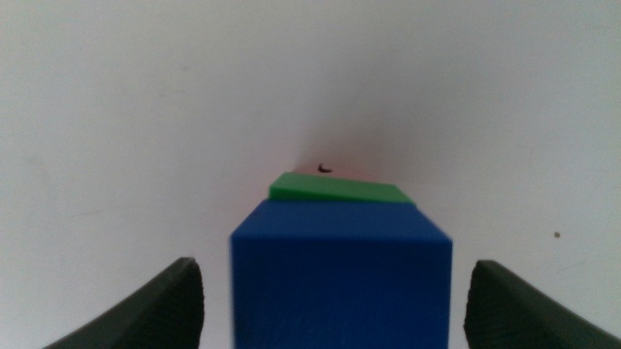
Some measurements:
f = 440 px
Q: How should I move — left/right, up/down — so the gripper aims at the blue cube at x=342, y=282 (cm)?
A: 0.2 cm to the right and 0.0 cm up
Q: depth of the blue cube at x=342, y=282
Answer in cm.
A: around 12.2 cm
